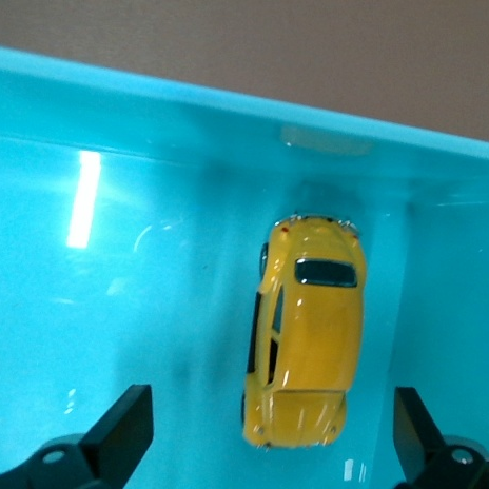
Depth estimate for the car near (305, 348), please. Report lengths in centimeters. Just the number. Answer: 15.0
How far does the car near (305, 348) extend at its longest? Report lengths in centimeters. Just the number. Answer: 9.2
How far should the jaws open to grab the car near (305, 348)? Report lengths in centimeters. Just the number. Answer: 4.4
